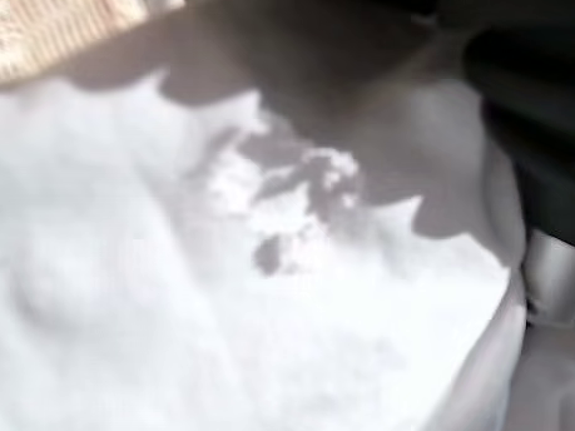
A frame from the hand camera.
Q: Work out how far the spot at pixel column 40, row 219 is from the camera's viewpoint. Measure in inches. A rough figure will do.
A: 3
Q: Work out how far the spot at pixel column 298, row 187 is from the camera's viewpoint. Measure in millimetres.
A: 83
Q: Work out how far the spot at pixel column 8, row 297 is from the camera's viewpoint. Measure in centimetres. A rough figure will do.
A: 9
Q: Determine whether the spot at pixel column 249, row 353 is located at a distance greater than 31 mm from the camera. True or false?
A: true
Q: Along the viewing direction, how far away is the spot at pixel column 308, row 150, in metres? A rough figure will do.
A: 0.09
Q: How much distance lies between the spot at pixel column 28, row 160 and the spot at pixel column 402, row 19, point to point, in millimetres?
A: 85
